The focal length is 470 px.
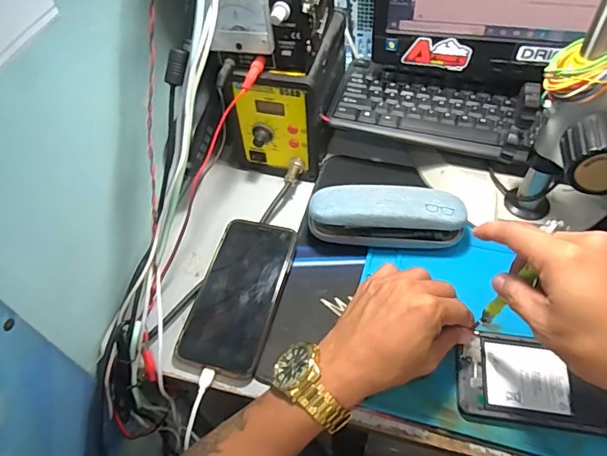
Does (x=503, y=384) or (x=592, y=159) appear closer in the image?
(x=592, y=159)

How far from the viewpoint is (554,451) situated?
1.214 feet

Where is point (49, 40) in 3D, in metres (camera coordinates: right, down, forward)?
(-0.181, -0.134, 0.332)

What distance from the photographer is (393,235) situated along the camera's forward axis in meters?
0.48

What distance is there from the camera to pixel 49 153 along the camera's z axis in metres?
0.35

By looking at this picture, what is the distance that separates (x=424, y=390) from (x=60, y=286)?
318 mm

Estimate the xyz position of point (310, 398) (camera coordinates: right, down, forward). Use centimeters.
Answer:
(0.5, 12.6, 34.6)

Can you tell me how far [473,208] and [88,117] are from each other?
0.39 metres

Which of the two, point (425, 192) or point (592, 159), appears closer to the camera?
point (592, 159)

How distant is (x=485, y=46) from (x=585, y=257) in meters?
0.31

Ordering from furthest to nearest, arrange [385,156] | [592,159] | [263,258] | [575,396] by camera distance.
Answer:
[385,156] → [263,258] → [575,396] → [592,159]

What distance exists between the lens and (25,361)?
357 millimetres

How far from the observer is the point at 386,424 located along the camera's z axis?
0.39 m

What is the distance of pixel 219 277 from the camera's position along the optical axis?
1.536 feet

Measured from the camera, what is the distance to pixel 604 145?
0.33 m

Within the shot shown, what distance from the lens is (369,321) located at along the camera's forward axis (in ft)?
1.21

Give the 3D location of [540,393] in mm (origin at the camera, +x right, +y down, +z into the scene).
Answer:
(197, 137, 387)

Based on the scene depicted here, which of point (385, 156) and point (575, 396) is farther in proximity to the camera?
point (385, 156)

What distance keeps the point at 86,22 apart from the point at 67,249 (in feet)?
0.59

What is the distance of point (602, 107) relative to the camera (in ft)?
1.17

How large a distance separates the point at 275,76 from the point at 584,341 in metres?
0.35

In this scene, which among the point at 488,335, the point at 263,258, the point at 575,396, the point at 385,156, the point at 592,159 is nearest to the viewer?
the point at 592,159

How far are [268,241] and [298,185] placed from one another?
0.11 meters
